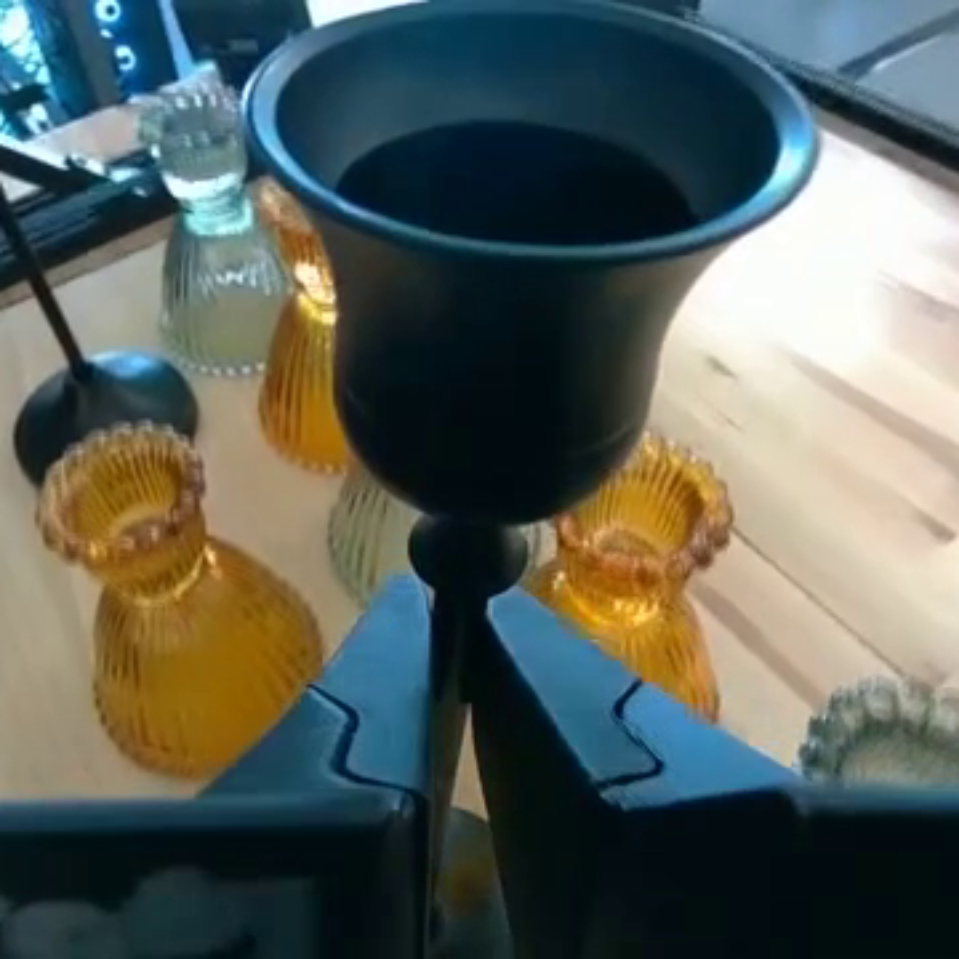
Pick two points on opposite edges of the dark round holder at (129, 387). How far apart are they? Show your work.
Physical size ≈ 6.6 cm
Edges: (15, 435), (188, 381)
Size in pixels = sqrt((188 - 15)^2 + (435 - 381)^2) = 181 px
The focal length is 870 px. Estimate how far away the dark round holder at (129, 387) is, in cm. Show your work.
Distance = focal length * physical size / size in pixels = 870 * 6.6 / 181 = 31.7 cm
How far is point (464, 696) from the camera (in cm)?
9.9
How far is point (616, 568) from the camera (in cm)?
17.3
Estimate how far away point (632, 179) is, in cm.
9.4
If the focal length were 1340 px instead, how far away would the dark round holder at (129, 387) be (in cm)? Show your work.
Distance = focal length * physical size / size in pixels = 1340 * 6.6 / 181 = 48.9 cm
